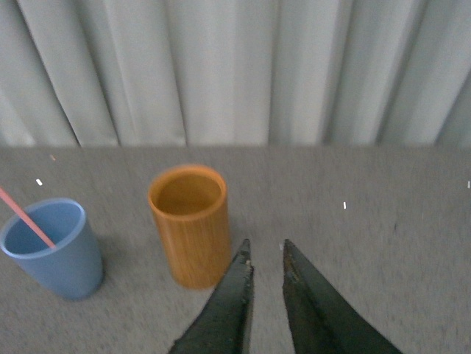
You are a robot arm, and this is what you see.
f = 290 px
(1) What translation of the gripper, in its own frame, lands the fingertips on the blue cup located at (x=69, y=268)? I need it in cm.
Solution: left: 18.2 cm; down: 16.1 cm; forward: 14.0 cm
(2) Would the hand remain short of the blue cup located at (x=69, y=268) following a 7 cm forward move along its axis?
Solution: yes
